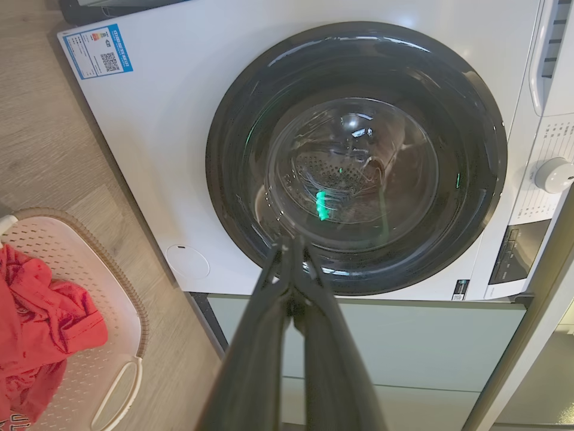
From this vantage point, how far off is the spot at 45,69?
It's 47.8 cm away.

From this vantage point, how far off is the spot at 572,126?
It's 39.4 cm away.

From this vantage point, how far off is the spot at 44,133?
It's 48.0 cm away.

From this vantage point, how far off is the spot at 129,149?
It's 56.3 cm away.

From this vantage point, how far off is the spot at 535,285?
It's 60.8 cm away.

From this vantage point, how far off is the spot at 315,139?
It's 48.9 cm away.

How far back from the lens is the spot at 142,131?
The spot at 142,131 sits about 53.3 cm away.

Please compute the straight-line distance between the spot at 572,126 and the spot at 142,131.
roughly 69.8 cm

